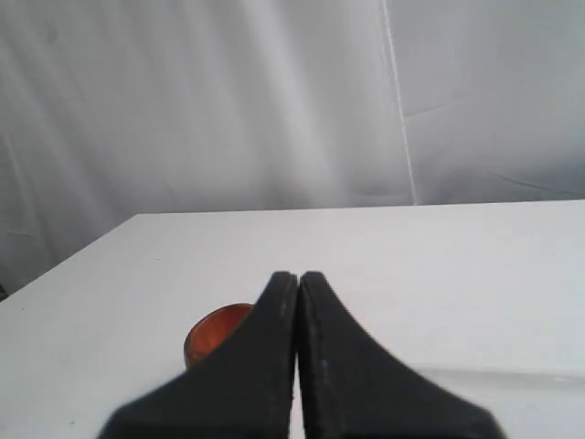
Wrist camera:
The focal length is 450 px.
Along the camera's viewing axis, the white curtain located at (229, 101) is 99.0 cm out.
Of the pair pixel (285, 172) and the mortar located at (212, 332), the one farther out is pixel (285, 172).
Seen from the camera, pixel (142, 85) lies at a depth of 107.4 cm.
Between pixel (377, 21) and pixel (116, 103), the one lying at greater depth is pixel (116, 103).
In camera coordinates, pixel (68, 32) has a depth of 109.9 cm.
Measured from the camera, pixel (473, 30) is 73.2 cm away.
